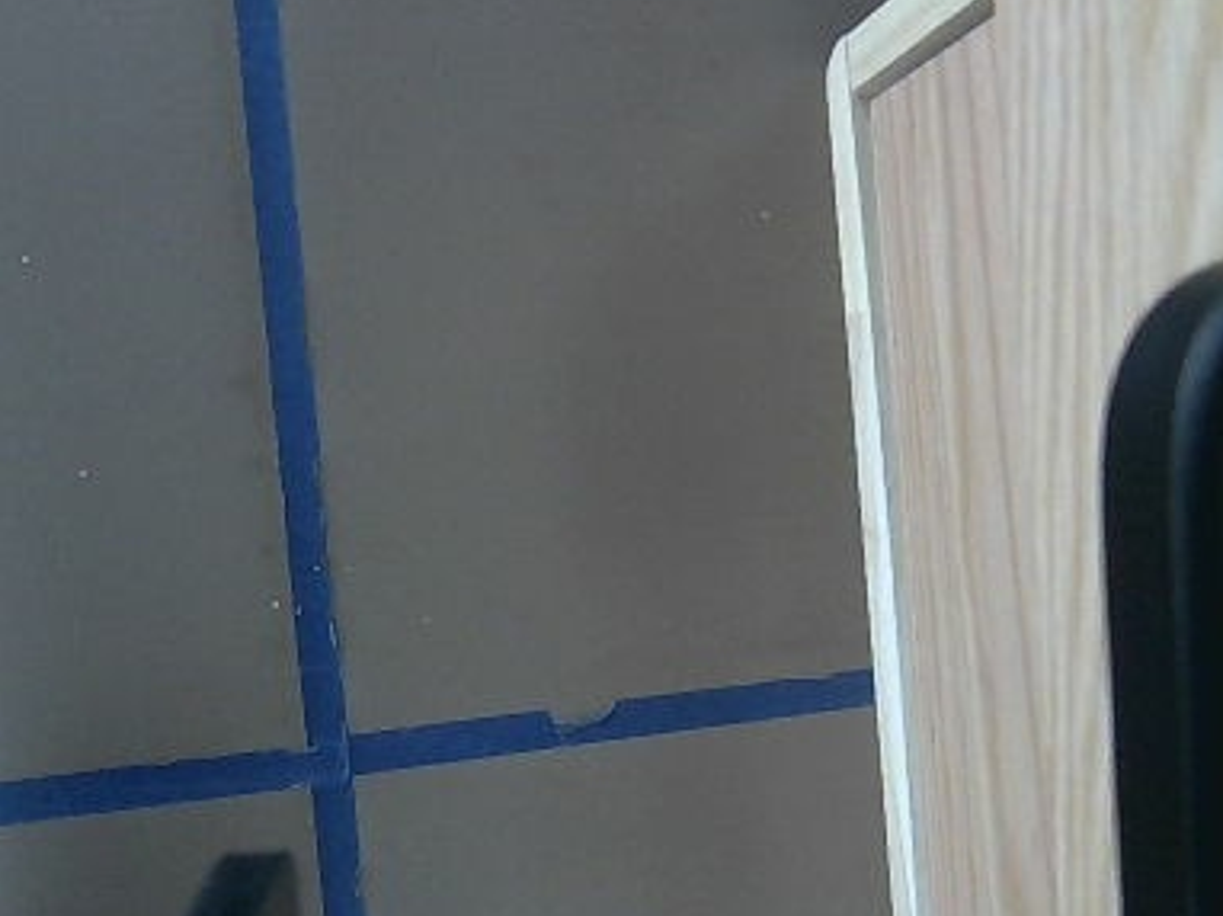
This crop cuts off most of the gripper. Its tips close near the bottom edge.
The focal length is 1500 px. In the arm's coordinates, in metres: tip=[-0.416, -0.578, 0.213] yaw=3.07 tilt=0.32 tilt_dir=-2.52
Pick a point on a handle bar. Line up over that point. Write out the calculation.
Handle bar: pixel (1189, 735)
Spot straight below the gripper: (496, 692)
Offset right in the image ≈ 0.029 m
Offset up in the image ≈ 0.021 m, ignoring height (the point only appears below the landing spot because of the viewpoint)
Image right, in the arm's axes = (cos(yaw), sin(yaw)) = (cos(3.07), sin(3.07)) = (-0.997, 0.072)
Image up, in the arm's axes = (-sin(yaw), cos(yaw)) = (-0.072, -0.997)
Move = offset right × image right + offset up × image up = 0.029 × (-0.997, 0.072) + 0.021 × (-0.072, -0.997) = (-0.030, -0.019) m
Goal = tip + move = (-0.416, -0.578) + (-0.030, -0.019) = (-0.446, -0.597) m
Length of the move = √((-0.030)² + (-0.019)²) = 0.036 m
Lined up before the move (within 0.02 m)? 0.036 ≥ 0.02, so no
